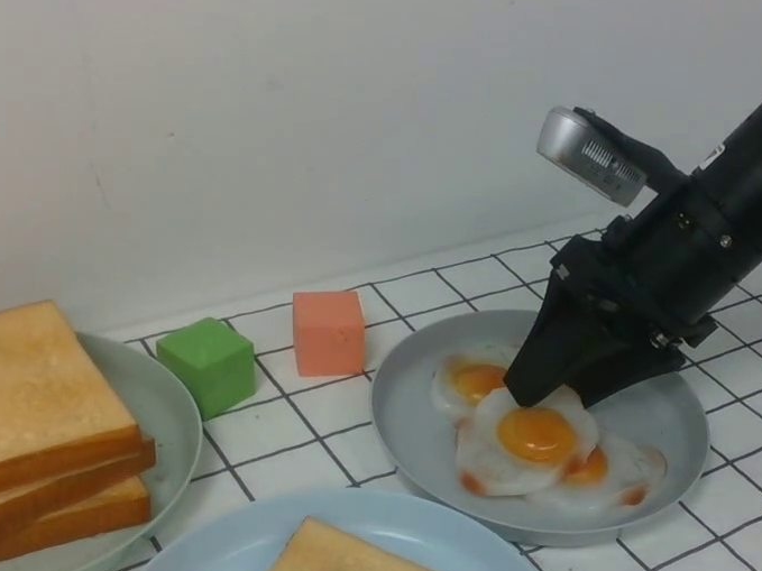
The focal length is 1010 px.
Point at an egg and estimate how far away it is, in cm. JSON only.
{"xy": [519, 443], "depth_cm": 52.6}
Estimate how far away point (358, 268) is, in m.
0.659
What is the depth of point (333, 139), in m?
0.594
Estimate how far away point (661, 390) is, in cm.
59.2
